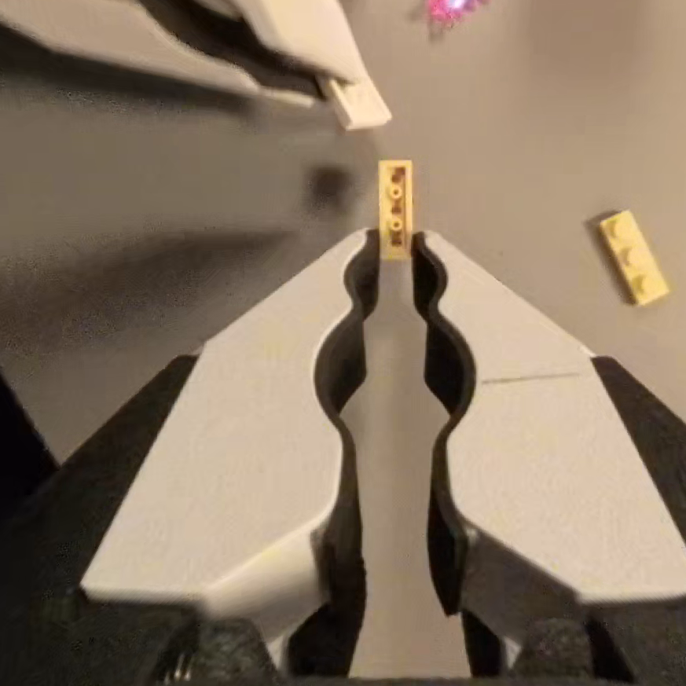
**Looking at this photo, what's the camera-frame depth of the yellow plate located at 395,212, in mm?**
150 millimeters.

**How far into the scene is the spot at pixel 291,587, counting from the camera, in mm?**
73 millimeters.

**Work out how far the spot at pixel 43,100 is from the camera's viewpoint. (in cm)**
17.3 centimeters.

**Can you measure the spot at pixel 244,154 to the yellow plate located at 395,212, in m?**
0.047 meters.

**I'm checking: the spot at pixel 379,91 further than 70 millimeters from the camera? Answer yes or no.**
Yes.

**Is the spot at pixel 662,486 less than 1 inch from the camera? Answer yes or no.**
No.

